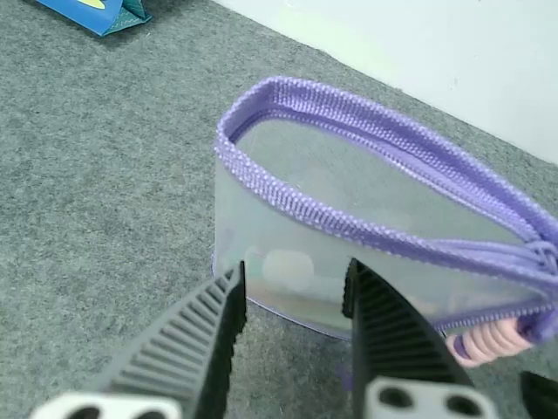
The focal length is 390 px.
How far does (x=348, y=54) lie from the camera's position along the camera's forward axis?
0.480m

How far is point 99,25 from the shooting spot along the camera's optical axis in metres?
0.379

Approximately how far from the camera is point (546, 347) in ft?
1.107

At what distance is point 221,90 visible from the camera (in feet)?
1.338

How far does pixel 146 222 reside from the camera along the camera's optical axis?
1.009 feet

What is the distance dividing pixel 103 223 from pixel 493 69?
16.87 inches

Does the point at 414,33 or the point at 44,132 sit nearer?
the point at 44,132

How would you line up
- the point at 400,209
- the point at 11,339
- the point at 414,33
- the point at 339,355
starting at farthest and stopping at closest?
the point at 414,33 > the point at 400,209 > the point at 339,355 > the point at 11,339

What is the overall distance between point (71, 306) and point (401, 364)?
0.243 m

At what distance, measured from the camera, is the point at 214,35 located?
453 millimetres

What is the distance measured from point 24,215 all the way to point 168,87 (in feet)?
0.589

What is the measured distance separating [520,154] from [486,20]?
16.6 centimetres

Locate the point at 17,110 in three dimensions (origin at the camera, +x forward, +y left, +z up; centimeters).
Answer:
(33.3, 22.0, 8.4)

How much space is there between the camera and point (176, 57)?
41.8 cm

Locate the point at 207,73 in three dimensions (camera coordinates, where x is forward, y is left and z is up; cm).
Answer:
(41.6, 7.5, 14.4)

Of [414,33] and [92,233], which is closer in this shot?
[92,233]

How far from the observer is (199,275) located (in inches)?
11.62

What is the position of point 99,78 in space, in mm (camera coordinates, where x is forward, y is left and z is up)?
(374, 169, 124)

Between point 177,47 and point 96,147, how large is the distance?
0.162 m

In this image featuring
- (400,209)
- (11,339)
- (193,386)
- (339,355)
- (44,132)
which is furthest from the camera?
(400,209)

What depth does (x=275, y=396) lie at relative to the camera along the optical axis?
10.39 inches

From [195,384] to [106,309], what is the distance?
214mm

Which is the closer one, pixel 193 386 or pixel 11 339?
pixel 193 386
